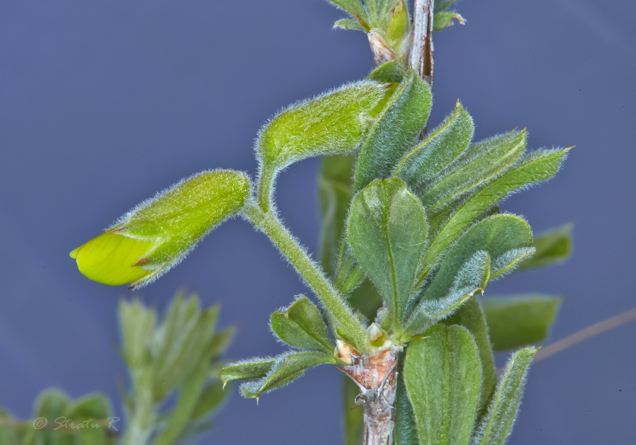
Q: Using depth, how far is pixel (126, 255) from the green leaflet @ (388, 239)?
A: 2 cm
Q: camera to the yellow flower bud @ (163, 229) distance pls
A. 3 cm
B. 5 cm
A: B.
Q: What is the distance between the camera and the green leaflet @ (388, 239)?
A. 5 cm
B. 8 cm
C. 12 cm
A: A.
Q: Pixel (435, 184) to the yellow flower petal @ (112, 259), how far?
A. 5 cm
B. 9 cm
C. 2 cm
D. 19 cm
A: C.
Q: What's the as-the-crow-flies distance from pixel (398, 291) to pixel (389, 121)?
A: 1 cm
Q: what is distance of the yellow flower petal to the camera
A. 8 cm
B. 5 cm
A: B.
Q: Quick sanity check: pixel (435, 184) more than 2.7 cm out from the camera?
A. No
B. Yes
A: B.
